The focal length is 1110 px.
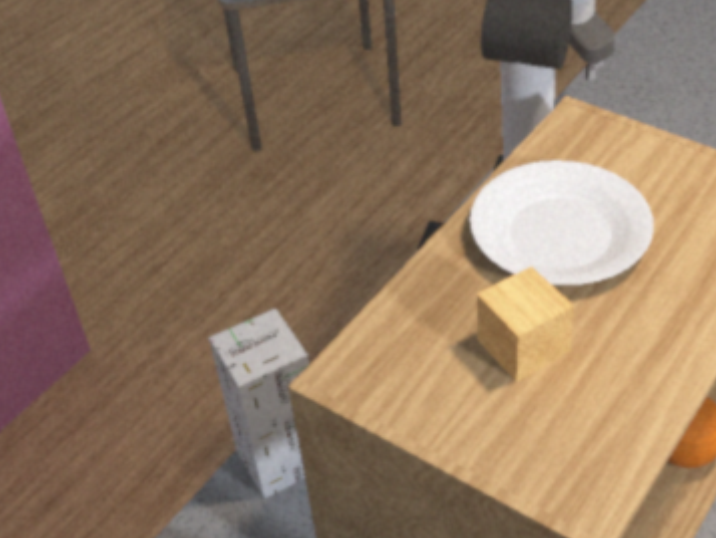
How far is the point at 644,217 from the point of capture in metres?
0.982

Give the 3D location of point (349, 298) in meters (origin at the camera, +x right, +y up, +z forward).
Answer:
(-0.015, -0.066, 2.564)

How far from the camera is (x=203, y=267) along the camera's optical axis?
267.1 cm

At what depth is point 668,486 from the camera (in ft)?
3.825

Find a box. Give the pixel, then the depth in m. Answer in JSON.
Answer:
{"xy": [261, 396], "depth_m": 1.107}

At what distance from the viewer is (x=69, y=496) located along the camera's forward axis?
2248 mm

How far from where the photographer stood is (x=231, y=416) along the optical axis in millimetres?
1197

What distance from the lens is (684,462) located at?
1.146 m

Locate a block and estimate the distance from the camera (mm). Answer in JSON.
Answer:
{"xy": [524, 322], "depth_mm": 858}

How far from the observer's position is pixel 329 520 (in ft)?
3.332

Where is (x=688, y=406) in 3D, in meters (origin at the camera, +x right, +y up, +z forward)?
(0.259, -0.107, 0.855)

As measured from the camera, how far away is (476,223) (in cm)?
99.2
